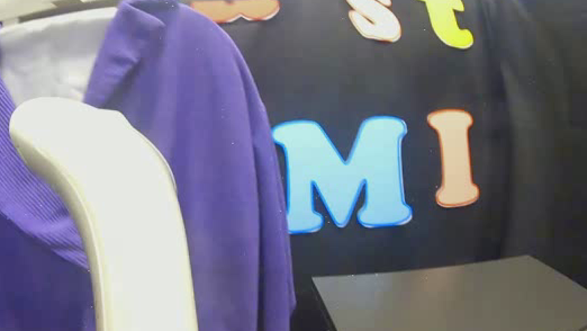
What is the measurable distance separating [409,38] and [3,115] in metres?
1.036

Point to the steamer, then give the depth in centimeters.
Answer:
(141, 327), 8.7 centimeters

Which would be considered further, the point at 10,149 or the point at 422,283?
the point at 422,283

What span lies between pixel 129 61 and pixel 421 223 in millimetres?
887

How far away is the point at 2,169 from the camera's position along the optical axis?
0.224 m

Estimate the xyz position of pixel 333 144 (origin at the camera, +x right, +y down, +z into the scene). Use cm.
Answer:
(10.0, -5.8, 90.5)

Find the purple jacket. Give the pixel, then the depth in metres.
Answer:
(7, 271), 0.233 metres

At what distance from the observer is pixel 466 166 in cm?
100.9

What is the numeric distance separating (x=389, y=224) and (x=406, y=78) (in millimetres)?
444

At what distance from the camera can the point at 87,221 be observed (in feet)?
0.332

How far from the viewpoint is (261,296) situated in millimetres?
307

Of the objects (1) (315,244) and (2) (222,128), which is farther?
(1) (315,244)

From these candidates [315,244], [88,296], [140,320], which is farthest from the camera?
[315,244]

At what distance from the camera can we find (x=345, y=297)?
53.5 centimetres

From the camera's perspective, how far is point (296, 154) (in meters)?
0.880

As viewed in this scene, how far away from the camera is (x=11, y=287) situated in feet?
0.774

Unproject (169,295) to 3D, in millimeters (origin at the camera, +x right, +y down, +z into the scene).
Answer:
(-35, 44, 97)

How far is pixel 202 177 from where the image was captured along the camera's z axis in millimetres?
285

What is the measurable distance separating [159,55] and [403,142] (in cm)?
78.8
